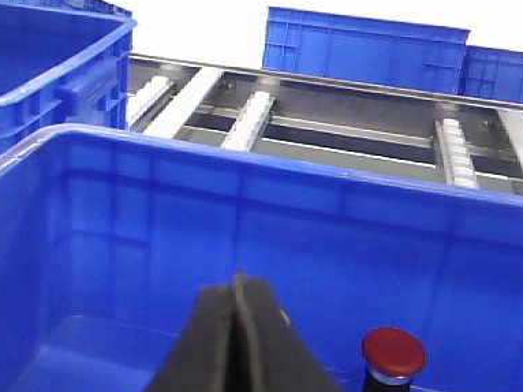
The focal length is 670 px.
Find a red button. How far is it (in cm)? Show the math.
Position in the image: (393, 350)
Edges: (362, 351), (423, 351)
Span in the image = 423 − 362 = 61 px
Actual span ≈ 3.7 cm
Distance from the camera = focal length × actual span ÷ span in the image = 670 × 3.7 ÷ 61 = 40.6 cm
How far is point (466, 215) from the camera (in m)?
0.430
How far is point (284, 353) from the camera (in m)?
0.088
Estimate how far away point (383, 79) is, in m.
1.486
